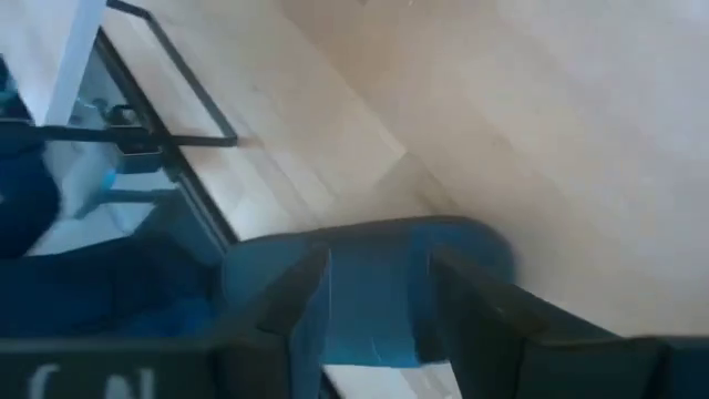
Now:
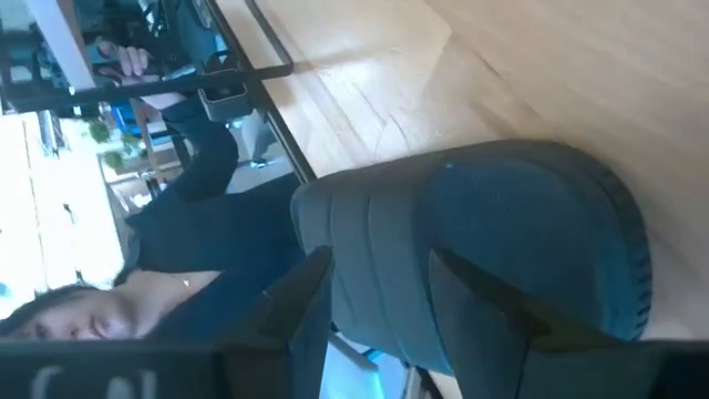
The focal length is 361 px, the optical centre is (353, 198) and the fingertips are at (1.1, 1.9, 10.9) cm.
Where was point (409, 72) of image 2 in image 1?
[366, 169]
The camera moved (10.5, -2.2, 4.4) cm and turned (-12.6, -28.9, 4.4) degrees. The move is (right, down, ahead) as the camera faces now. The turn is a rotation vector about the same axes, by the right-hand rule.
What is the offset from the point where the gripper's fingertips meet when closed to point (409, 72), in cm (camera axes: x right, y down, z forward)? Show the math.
Match in image 1: (366, 169)
Lens distortion: small
Without the rotation = (366, 169) rotated by (12.6, 28.9, -4.4) degrees = (570, 63)
Parallax in x = 570 - 409 = 161 px
Pixels from centre = 570 - 353 = 217 px
Depth = (focal length * move right - pixels from centre * move ahead) / parallax = (361 * 10.5 - 217 * 4.4) / 161 = (3790.5 - 954.8) / 161 = 2835.7 / 161 = 17.6 cm
Right of the camera = (x - centre x) * depth / focal length = (409 - 353) * 17.6 / 361 = 2.7 cm
Down from the camera = (y - centre y) * depth / focal length = (72 - 198) * 17.6 / 361 = -6.1 cm
Offset = (right, down, depth) - fingertips = (2.7, -6.1, 17.6) - (1.1, 1.9, 10.9) = (1.6, -8.0, 6.7) cm
Between the fingers? no
